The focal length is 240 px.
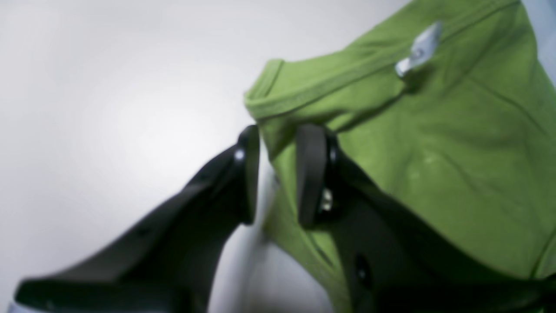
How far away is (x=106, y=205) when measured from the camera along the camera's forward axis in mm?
111

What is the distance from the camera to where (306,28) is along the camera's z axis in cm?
14.5

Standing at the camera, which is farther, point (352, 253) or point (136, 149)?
point (136, 149)

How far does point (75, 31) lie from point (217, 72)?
79 mm

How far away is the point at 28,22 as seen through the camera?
12.4 centimetres

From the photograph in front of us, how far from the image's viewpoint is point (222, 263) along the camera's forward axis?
4.37 inches

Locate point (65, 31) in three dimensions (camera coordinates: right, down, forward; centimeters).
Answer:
(-11.8, -6.9, 12.5)

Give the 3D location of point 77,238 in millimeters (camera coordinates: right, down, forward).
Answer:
(-94, 36, 106)

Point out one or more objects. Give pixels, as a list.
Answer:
- small white tag (418,49)

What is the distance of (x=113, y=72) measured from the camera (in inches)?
4.90

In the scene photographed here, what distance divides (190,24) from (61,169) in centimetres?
10.0

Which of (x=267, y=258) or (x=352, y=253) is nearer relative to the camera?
(x=352, y=253)

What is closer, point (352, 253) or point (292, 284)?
point (352, 253)

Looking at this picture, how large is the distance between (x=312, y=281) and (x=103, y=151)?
120 millimetres

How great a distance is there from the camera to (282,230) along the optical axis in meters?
0.114

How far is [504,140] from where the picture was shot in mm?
131

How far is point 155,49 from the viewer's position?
130 millimetres
